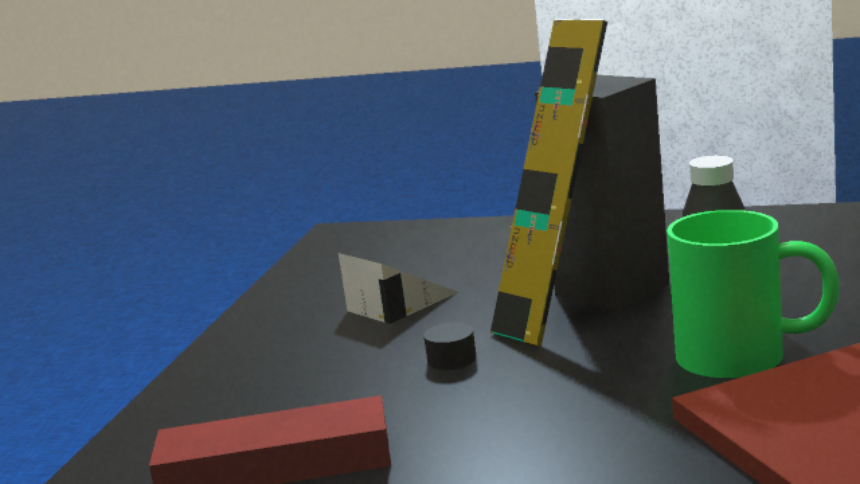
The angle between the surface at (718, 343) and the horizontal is 90 deg.
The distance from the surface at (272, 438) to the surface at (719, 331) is 29.4 centimetres.
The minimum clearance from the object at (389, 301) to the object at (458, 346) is 7.7 centimetres.
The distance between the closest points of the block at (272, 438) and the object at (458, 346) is 9.2 centimetres.
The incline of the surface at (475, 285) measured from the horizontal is 0 deg.
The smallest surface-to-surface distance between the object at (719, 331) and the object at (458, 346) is 14.1 centimetres.
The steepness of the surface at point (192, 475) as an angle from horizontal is 90 deg.
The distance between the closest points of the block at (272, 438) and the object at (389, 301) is 18.2 centimetres.
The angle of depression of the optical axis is 18 deg.
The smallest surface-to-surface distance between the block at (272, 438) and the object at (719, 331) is 20.4 centimetres.
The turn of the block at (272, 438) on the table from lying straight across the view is 5 deg.
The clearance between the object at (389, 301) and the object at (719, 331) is 22.0 centimetres.
